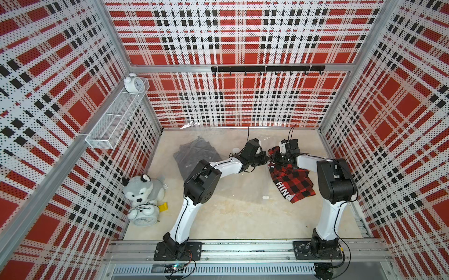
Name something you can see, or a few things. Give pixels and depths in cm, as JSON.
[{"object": "white wire mesh shelf", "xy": [106, 134], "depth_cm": 69.4}, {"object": "grey husky plush toy", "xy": [141, 189], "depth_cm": 73.9}, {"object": "white alarm clock on shelf", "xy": [132, 84], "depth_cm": 81.0}, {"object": "black hook rail", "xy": [290, 69], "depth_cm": 89.3}, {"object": "yellow small block", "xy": [164, 207], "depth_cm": 85.0}, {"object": "aluminium mounting rail", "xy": [369, 250], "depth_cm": 76.0}]
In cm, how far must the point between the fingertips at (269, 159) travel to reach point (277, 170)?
8.2
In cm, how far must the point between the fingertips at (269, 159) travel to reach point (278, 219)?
31.7
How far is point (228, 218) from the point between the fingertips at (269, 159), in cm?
38.7
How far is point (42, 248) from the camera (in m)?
0.508
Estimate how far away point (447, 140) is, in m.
0.541
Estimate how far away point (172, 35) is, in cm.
80.7
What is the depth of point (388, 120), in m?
0.742
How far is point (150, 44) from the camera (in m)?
0.838
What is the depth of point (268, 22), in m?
0.769
